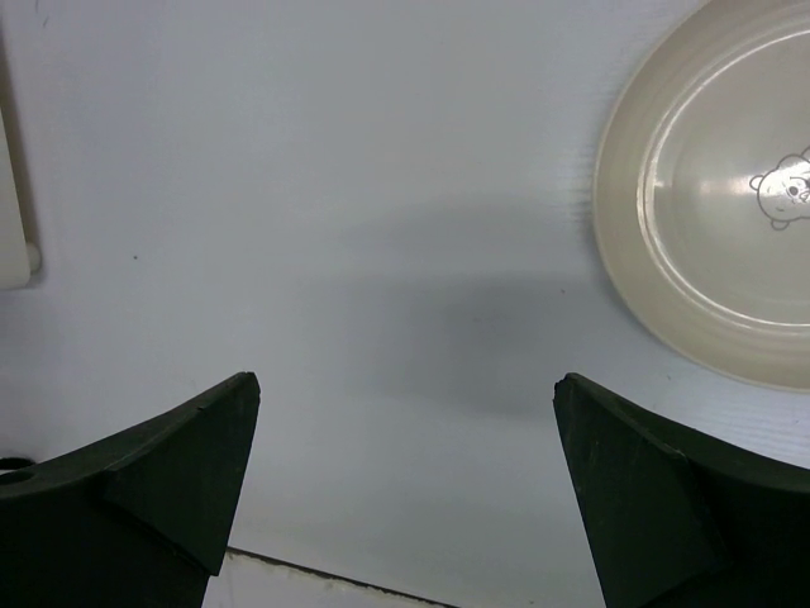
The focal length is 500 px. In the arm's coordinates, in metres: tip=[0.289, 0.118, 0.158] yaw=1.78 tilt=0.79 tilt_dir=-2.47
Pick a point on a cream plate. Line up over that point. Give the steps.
Cream plate: pixel (701, 184)
Spot straight below the gripper: (523, 300)
Gap right in the picture ~ 0.092 m
Gap up in the picture ~ 0.066 m
Picture right, in the arm's axes = (cos(yaw), sin(yaw)) = (cos(1.78), sin(1.78)) = (-0.208, 0.978)
Picture up, in the arm's axes = (-sin(yaw), cos(yaw)) = (-0.978, -0.208)
Move = gap right * picture right + gap up * picture up = 0.092 * (-0.208, 0.978) + 0.066 * (-0.978, -0.208) = (-0.084, 0.076) m
Target = tip + move = (0.289, 0.118) + (-0.084, 0.076) = (0.205, 0.194) m
Distance to move = sqrt((-0.084)**2 + 0.076**2) = 0.113 m
Lined up already (within 0.02 m)? 0.113 >= 0.02, so no
